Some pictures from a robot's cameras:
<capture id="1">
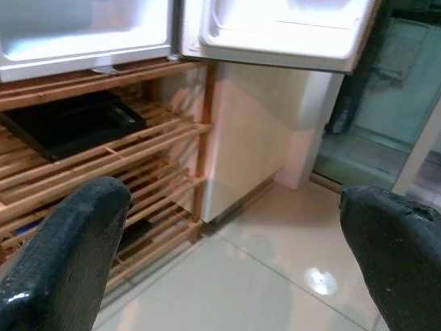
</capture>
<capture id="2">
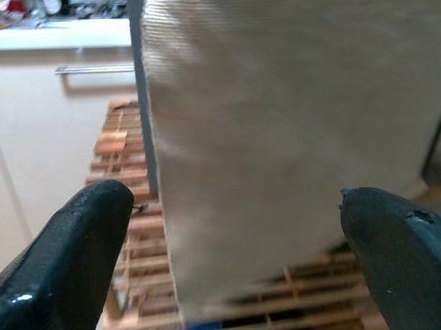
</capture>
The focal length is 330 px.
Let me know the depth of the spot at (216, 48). 166 millimeters
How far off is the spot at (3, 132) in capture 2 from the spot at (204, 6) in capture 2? 859 millimeters
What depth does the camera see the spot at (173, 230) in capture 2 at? 226 millimeters
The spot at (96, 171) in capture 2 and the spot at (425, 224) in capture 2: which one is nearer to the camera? the spot at (425, 224) in capture 2
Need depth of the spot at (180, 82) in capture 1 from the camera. 880 millimeters
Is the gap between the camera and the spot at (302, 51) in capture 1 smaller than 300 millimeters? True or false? false
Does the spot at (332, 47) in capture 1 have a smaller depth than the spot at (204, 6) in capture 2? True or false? false
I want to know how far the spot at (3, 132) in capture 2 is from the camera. 817 millimeters
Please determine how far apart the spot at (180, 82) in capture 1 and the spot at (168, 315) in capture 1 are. 624 millimeters
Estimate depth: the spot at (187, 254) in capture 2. 240 millimeters
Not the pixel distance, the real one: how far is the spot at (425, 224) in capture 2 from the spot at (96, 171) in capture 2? 509 millimeters
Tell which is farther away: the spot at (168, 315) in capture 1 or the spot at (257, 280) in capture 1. the spot at (257, 280) in capture 1
